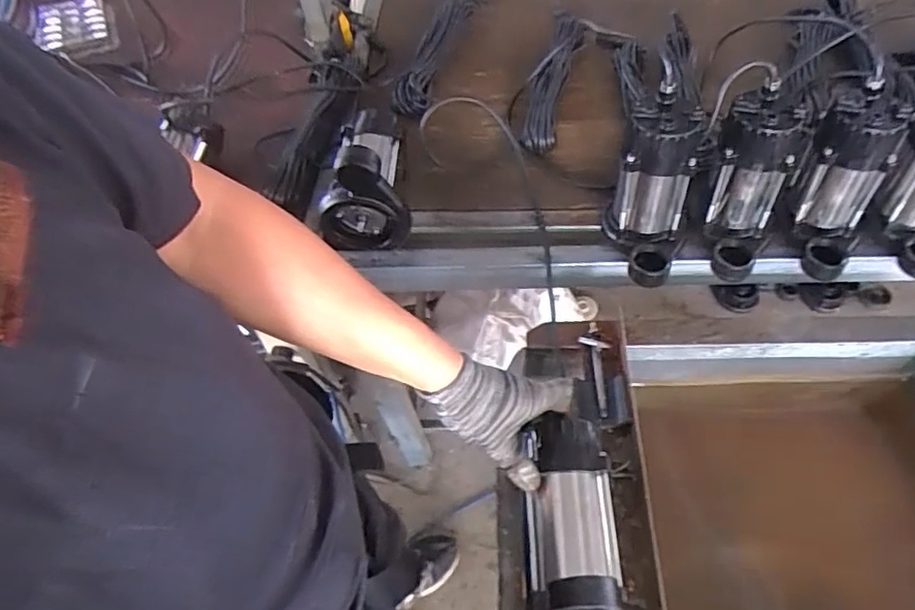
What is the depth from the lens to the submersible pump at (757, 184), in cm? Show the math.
Edges: (789, 90), (713, 269)
Real size across the view ~ 24.9 cm
Size in pixels = sqrt((789 - 713)**2 + (269 - 90)**2) = 194 px
Focal length ~ 590 px
Depth = focal length * real size / size in pixels = 590 * 24.9 / 194 = 75.7 cm
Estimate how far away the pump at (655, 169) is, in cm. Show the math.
Edges: (676, 72), (628, 274)
Real size across the view ~ 26.9 cm
Size in pixels = sqrt((676 - 628)**2 + (274 - 72)**2) = 208 px
Depth = focal length * real size / size in pixels = 590 * 26.9 / 208 = 76.3 cm
